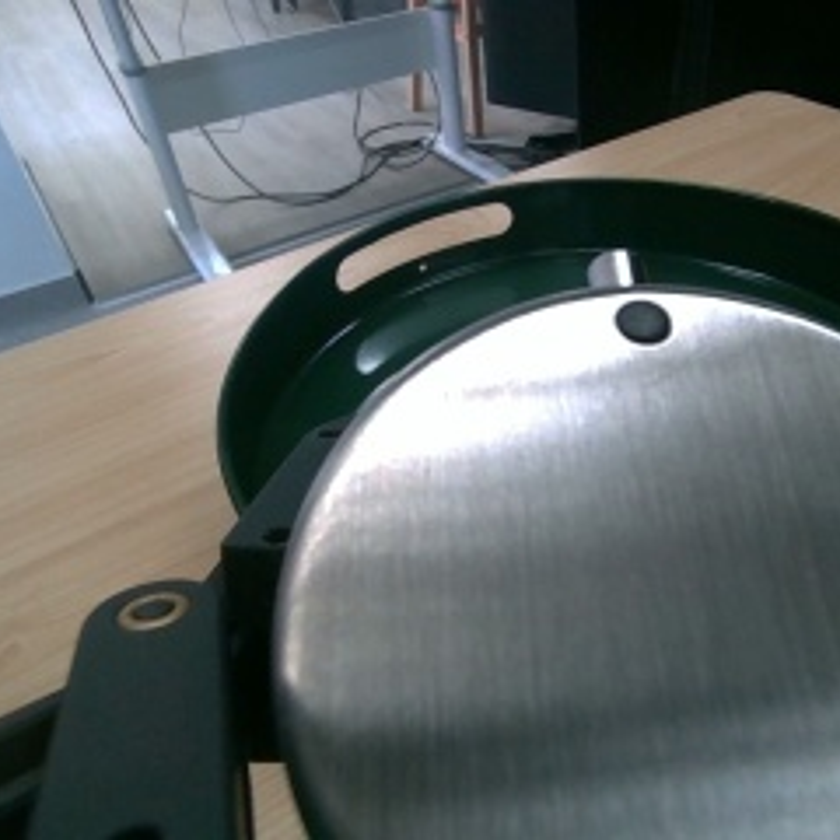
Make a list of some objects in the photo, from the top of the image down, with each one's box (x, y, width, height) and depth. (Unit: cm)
white metal table frame: [102, 0, 406, 280], 167.0 cm
black cable: [70, 0, 368, 206], 221.2 cm

